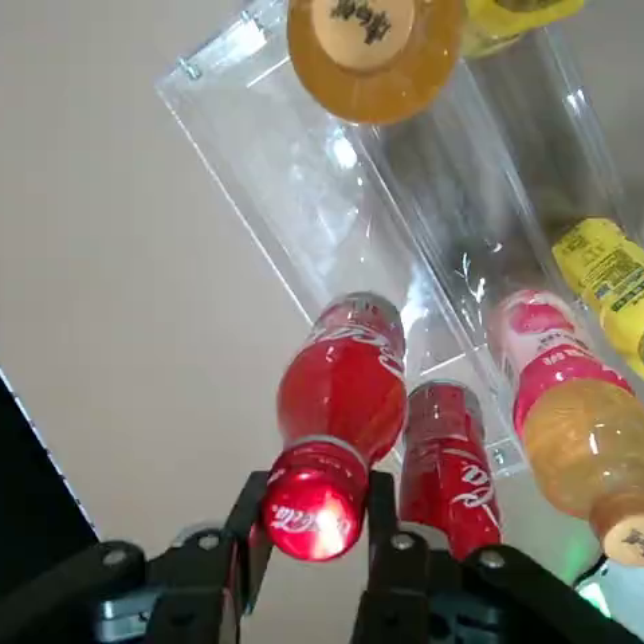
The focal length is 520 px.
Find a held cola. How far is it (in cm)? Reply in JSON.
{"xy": [341, 401], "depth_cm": 16.8}
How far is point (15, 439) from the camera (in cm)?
59.7
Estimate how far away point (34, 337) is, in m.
0.555
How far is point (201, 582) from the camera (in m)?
0.092
